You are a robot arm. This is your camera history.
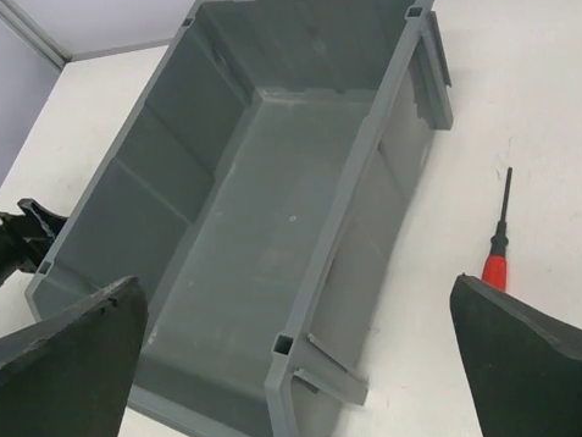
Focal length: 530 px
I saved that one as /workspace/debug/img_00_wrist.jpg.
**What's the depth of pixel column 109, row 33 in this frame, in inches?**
38.3 inches

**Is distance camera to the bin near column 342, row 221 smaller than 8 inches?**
no

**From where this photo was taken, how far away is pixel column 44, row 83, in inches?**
41.6 inches

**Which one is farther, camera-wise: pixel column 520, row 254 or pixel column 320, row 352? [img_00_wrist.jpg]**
pixel column 520, row 254

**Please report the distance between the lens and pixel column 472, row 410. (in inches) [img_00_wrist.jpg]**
17.6 inches

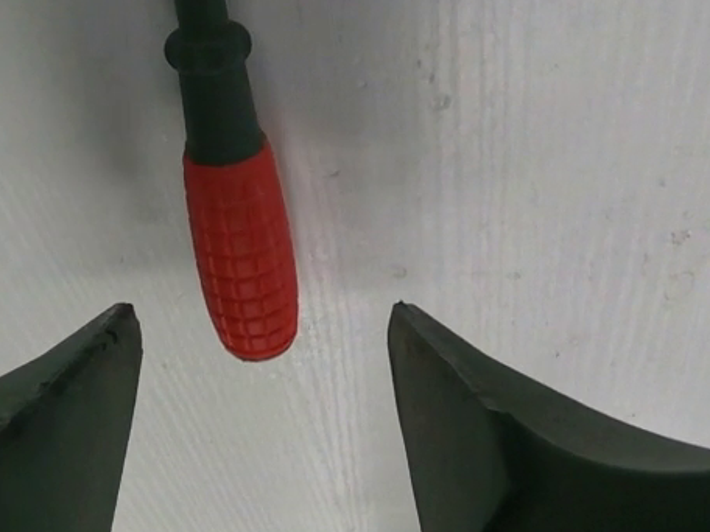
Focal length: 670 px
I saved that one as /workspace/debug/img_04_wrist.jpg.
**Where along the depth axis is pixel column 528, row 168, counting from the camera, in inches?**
6.4 inches

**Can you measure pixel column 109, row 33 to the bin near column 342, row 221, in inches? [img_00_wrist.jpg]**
30.2 inches

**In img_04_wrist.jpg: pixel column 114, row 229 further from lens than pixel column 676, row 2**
yes

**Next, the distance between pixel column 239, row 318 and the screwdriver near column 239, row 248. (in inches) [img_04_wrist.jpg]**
0.8 inches

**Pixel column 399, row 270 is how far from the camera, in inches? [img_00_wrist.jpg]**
21.1 inches

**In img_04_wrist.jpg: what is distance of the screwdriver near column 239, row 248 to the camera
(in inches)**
5.8 inches

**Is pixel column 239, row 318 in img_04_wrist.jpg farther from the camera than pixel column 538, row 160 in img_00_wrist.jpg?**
no

